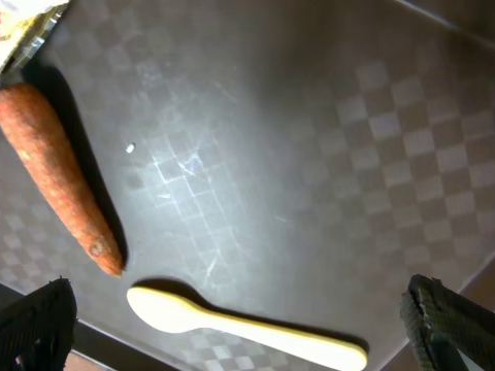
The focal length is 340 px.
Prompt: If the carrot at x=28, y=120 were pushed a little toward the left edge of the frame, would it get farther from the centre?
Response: Yes

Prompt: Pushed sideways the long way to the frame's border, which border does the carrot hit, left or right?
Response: Right

